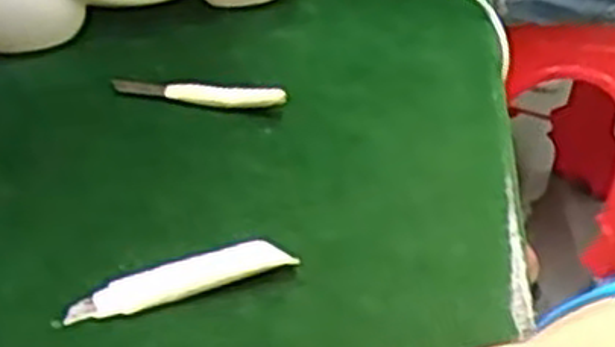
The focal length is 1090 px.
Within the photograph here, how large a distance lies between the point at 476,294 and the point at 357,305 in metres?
0.050

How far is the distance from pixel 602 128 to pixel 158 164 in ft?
4.786

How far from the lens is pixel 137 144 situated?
513 mm

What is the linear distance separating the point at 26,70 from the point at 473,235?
24.6 cm

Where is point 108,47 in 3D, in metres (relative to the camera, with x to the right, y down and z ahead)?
(-0.104, -0.066, 0.573)

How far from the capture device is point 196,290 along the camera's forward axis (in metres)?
0.421

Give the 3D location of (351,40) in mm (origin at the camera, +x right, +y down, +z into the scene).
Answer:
(25, -76, 620)

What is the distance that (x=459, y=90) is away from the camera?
57.8 cm

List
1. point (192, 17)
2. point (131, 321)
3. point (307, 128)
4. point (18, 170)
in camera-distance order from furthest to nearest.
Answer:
point (192, 17) > point (307, 128) > point (18, 170) > point (131, 321)

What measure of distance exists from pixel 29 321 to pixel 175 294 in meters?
0.055

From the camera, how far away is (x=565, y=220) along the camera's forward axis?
1772mm

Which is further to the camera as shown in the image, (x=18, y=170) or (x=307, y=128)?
(x=307, y=128)

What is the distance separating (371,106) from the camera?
0.559 m

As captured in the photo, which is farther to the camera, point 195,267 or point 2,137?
point 2,137

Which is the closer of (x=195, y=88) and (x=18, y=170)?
(x=18, y=170)

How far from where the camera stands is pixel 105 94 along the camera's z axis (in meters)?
0.539

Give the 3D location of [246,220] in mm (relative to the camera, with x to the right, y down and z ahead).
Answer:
(-26, 20, 467)

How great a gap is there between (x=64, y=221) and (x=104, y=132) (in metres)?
0.071

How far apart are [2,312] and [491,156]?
9.51 inches

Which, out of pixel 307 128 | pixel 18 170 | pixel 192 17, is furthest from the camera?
pixel 192 17

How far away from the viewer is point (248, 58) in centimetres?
58.1

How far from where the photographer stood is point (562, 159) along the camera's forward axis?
1881 millimetres

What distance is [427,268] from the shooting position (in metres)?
0.452
